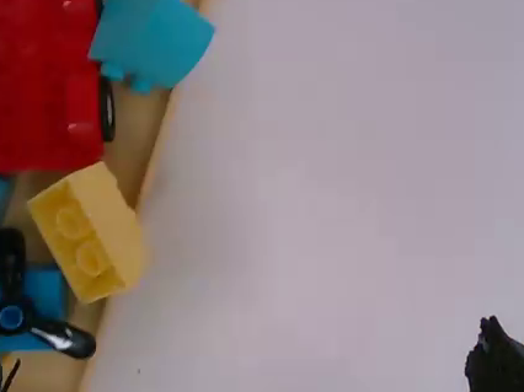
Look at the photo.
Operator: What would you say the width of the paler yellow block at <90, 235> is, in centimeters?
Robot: 3.8 centimeters
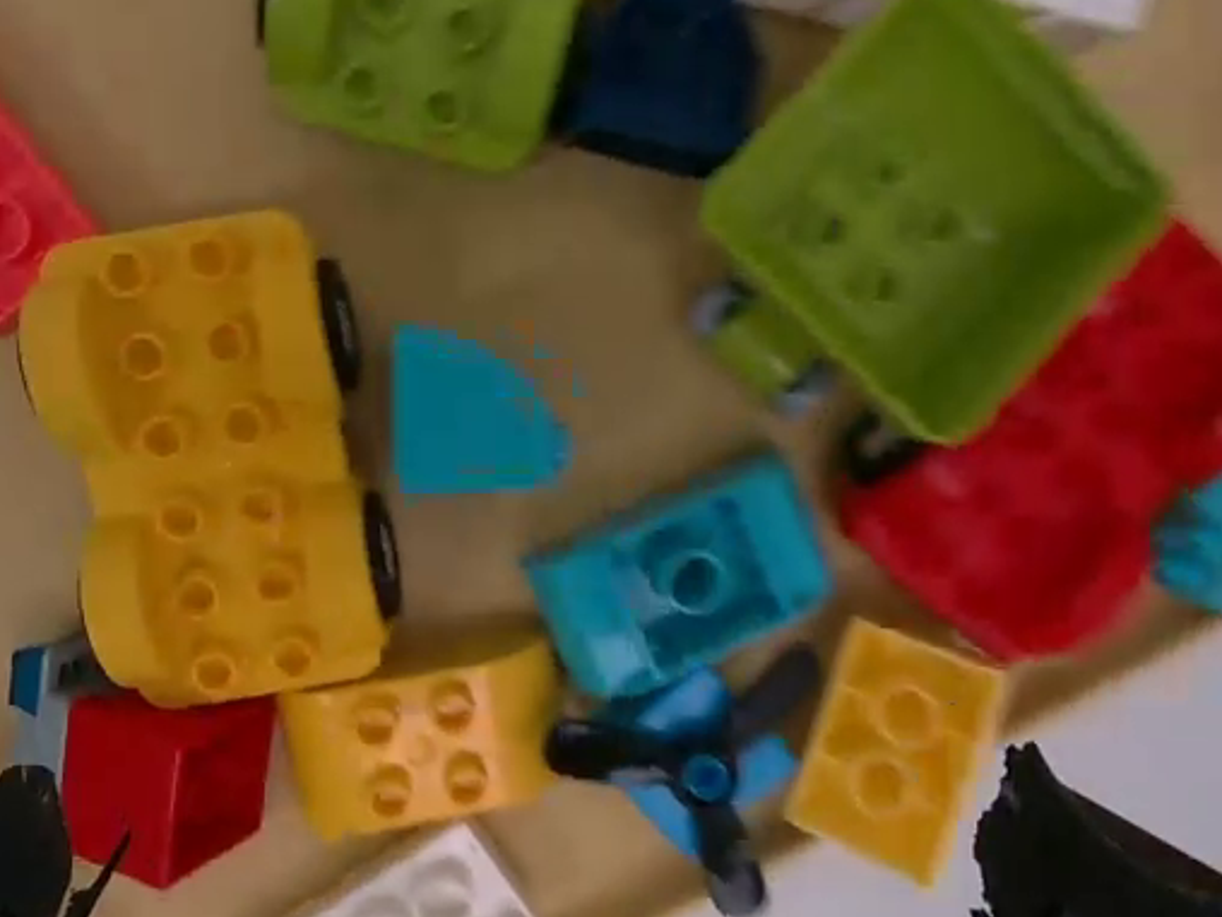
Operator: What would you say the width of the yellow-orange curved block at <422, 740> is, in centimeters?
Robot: 4.1 centimeters
